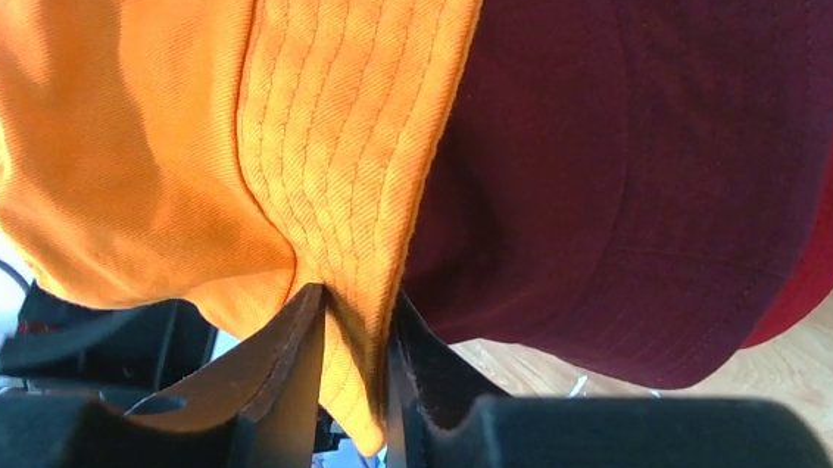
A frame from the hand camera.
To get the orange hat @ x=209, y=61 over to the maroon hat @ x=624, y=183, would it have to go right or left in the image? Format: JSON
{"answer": "right"}
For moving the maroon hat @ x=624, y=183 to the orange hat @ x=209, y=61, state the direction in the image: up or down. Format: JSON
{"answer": "up"}
